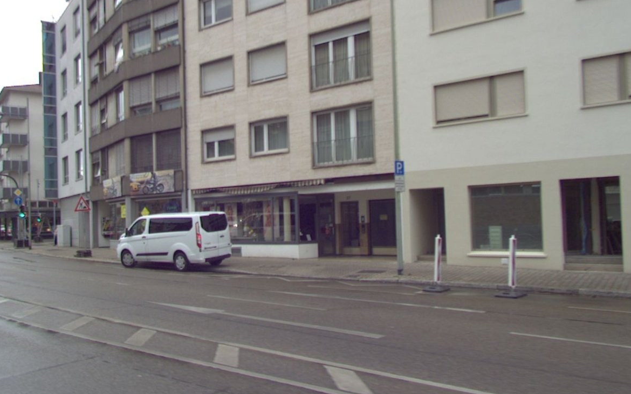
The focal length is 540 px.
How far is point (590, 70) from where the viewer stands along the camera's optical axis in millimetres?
16332

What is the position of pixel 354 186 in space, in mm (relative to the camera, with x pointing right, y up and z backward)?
(1359, 376, -20031)

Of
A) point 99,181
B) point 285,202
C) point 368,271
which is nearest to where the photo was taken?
point 368,271

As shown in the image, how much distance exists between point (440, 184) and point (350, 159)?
11.3ft

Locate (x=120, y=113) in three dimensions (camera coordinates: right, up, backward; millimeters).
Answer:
(-10346, 4363, -27535)

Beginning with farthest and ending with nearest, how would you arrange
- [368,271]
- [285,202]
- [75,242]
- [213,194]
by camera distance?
[75,242]
[213,194]
[285,202]
[368,271]

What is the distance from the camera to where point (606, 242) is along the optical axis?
1759 cm

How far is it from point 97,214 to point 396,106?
21601 mm

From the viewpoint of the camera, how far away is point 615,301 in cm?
1192

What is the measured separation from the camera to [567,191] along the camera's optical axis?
17.5 m

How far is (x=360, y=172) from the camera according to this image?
19.6m

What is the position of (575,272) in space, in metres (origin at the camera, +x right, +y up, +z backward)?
(7.03, -2.03, -16.03)

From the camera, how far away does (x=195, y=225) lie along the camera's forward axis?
17.9 meters

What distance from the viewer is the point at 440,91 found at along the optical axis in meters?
18.3

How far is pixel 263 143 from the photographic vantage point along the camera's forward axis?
22.5m

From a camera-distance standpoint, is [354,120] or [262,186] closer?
[354,120]

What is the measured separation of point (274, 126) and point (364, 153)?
4277 mm

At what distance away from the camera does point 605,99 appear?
16.1m

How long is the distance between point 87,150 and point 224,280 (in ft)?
65.2

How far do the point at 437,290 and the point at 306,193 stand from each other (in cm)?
880

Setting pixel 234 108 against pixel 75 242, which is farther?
pixel 75 242

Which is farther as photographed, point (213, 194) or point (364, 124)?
point (213, 194)

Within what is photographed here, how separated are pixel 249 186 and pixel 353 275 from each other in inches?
288
